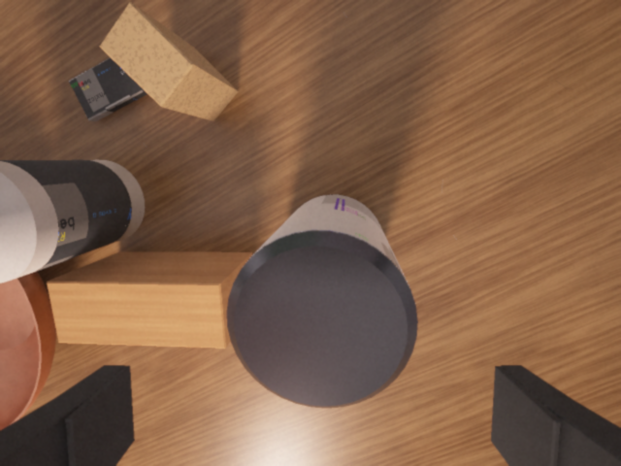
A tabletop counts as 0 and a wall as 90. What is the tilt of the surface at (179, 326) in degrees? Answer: 0
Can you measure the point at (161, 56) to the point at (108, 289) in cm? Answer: 12.3
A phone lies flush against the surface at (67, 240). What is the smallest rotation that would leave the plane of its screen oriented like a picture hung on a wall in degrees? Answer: 0
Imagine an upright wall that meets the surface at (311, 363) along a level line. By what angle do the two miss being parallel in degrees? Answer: 90
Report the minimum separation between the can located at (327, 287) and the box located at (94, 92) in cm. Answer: 11.8
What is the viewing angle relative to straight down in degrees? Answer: 14
